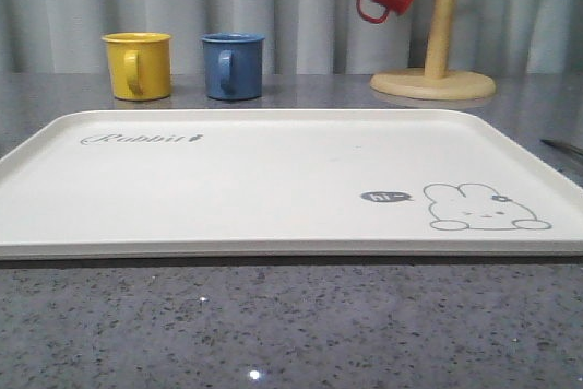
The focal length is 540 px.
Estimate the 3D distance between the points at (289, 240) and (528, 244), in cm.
11.9
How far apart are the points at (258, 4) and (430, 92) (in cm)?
27.6
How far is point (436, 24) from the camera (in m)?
0.647
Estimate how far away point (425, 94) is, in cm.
62.0
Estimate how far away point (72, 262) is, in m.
0.273
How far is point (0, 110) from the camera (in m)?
0.796
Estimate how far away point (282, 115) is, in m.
0.508
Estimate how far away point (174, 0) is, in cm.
73.6
